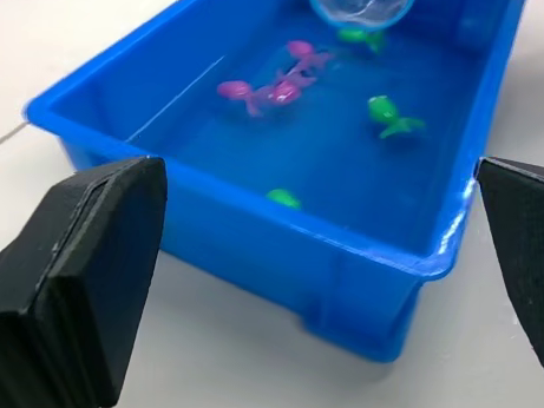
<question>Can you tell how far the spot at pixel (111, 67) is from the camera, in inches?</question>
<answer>9.7 in</answer>
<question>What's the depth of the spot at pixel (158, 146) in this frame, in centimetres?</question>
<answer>29.2 cm</answer>
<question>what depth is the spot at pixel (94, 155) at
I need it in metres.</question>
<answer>0.204 m</answer>
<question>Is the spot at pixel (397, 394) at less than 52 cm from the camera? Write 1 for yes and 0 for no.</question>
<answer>1</answer>
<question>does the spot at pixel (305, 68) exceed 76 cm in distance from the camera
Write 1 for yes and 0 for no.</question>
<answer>0</answer>
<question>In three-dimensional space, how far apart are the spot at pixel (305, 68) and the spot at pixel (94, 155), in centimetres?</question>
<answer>18.7 cm</answer>
